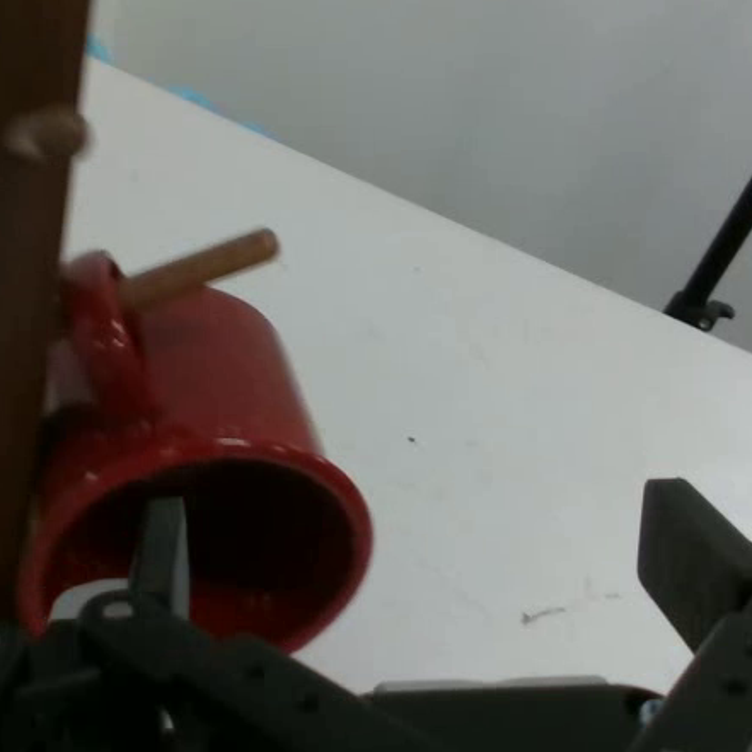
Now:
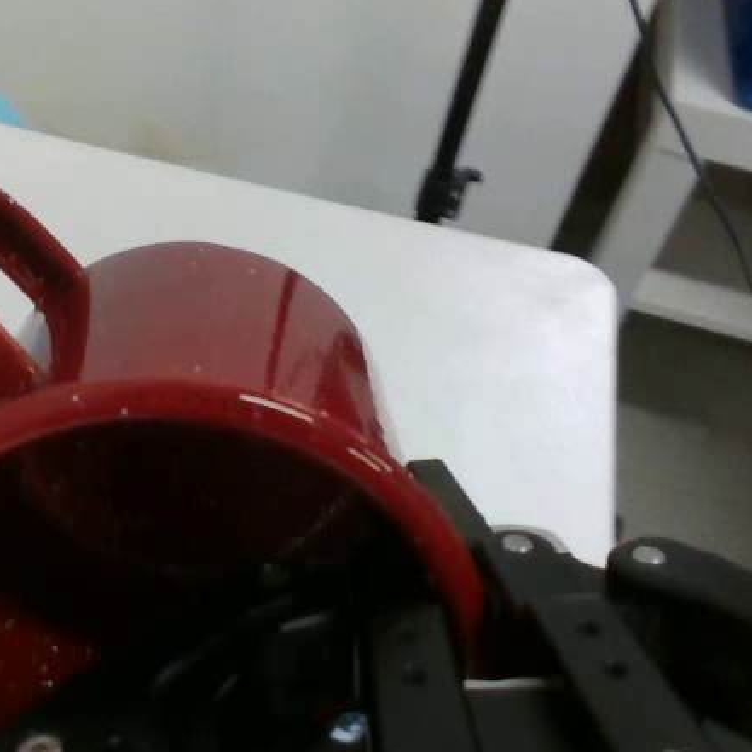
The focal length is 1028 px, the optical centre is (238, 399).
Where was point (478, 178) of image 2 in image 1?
[730, 315]
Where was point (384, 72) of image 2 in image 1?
[629, 207]
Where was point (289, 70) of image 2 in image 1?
[529, 185]
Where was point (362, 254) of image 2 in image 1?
[628, 345]
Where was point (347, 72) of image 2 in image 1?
[589, 199]
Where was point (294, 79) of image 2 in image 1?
[532, 195]
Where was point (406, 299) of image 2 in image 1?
[674, 398]
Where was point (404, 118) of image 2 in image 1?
[638, 258]
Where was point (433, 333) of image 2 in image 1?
[702, 439]
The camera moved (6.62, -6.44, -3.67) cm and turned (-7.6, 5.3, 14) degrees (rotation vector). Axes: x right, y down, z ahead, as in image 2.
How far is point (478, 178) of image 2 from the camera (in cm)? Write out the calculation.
In image 1: (730, 315)
Lens distortion: small
With the camera's turn undone = (730, 315) rotated by (7.6, -5.3, -14) degrees = (579, 77)
Shift in x = 579 - 478 = 101 px
Pixels from centre = 579 - 238 = 341 px
Depth = (focal length · move right - pixels from centre · move ahead) / shift = (1028 · 6.62 - 341 · (-3.67)) / 101 = (6805.36 - (-1251.47)) / 101 = 8056.83 / 101 = 79.8 cm
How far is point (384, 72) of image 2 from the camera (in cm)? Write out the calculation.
In image 1: (629, 207)
Lens distortion: small
With the camera's turn undone = (629, 207) rotated by (7.6, -5.3, -14) degrees = (463, -10)
Shift in y = -10 - 72 = -82 px
Pixels from centre = -10 - 399 = -409 px
Depth = (focal length · move down - pixels from centre · move ahead) / shift = (1028 · (-6.44) - (-409) · (-3.67)) / (-82) = (-6620.32 - 1501.03) / (-82) = -8121.35 / (-82) = 99.0 cm
